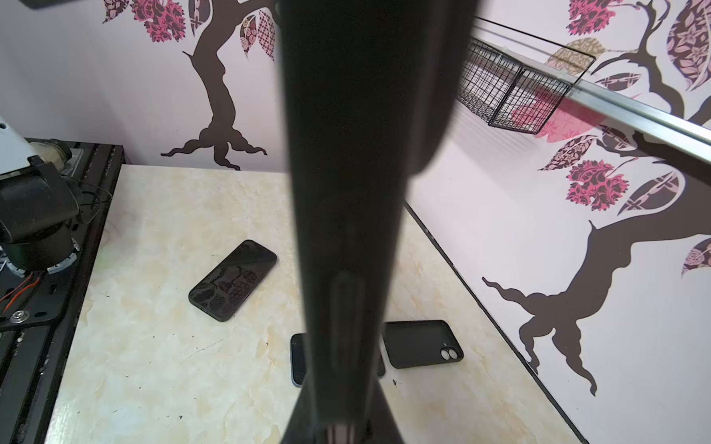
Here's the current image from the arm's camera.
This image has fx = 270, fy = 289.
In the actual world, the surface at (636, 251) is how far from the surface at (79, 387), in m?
0.793 m
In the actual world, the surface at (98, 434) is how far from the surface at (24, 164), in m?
0.289 m
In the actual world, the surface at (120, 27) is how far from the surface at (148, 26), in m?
0.047 m
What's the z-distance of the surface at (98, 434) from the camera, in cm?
27.1 cm
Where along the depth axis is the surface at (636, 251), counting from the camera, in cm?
46.3 cm
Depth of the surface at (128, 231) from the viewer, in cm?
44.2 cm
